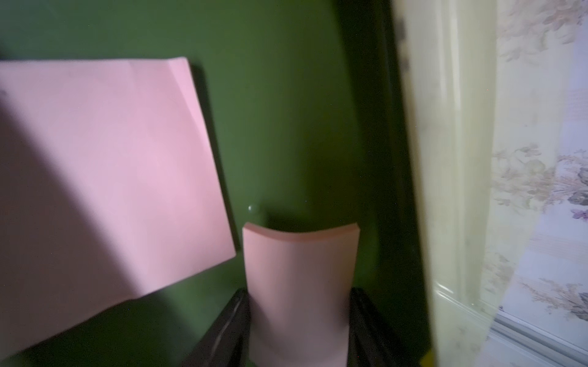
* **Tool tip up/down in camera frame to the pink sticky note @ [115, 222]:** up
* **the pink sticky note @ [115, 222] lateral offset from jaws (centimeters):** left: 6
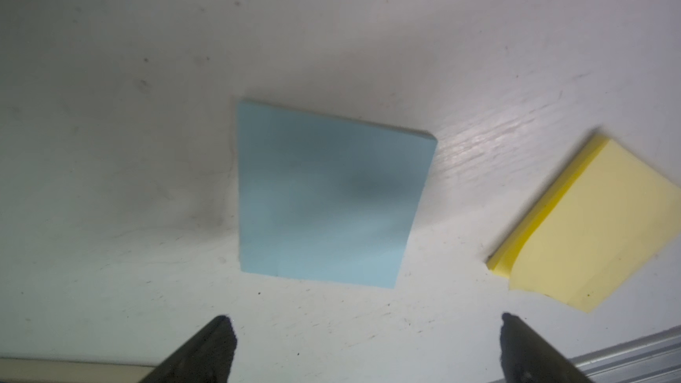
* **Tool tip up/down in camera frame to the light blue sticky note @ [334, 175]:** up
